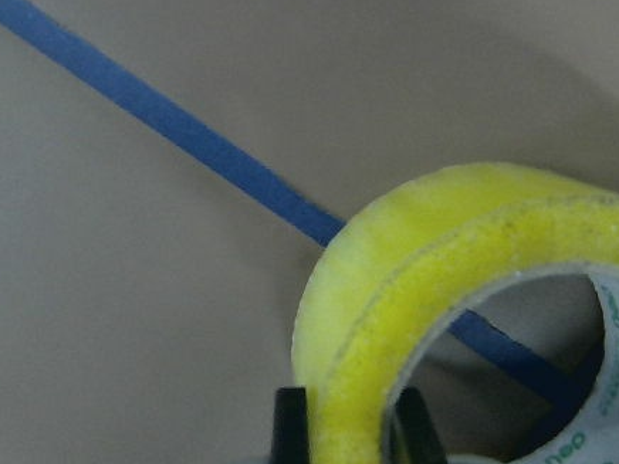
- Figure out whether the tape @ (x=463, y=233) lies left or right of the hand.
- right
